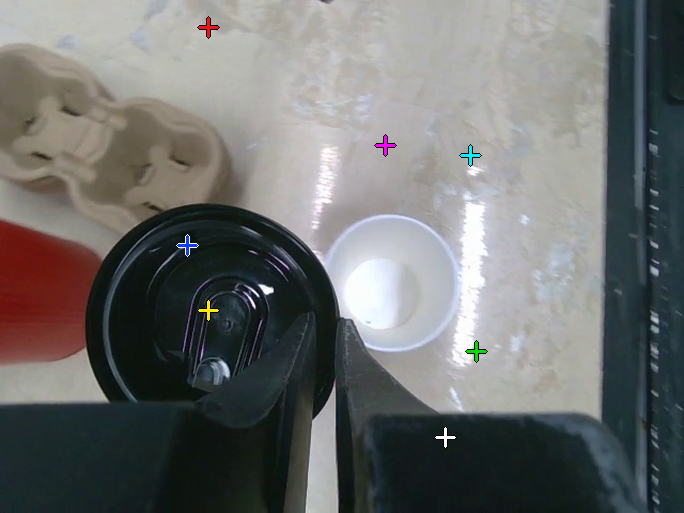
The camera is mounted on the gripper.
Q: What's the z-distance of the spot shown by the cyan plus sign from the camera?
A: about 380 millimetres
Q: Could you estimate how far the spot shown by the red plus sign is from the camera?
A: about 403 millimetres
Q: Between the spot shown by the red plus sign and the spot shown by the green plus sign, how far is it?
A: about 393 millimetres
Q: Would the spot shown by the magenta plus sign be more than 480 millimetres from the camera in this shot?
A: no
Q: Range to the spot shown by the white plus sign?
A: about 32 millimetres
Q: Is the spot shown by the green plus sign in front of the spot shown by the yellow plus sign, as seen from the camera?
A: no
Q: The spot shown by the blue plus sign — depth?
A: about 155 millimetres
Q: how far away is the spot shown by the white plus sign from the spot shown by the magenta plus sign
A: about 369 millimetres
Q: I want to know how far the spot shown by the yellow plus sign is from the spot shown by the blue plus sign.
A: about 26 millimetres
